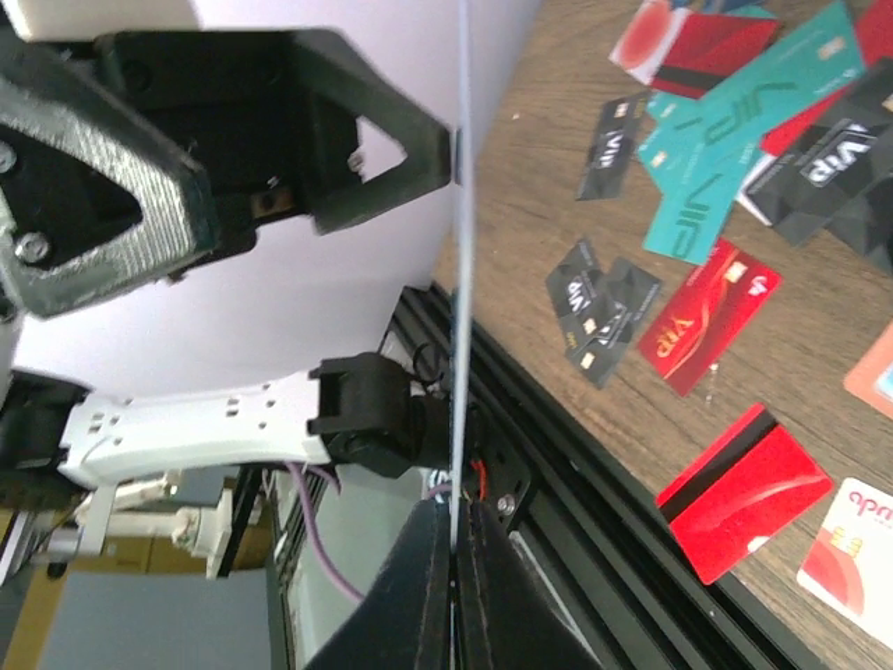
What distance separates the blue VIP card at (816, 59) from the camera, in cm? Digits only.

29.5

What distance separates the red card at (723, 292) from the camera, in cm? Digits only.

31.4

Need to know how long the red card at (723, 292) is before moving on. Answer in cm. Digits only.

8.5

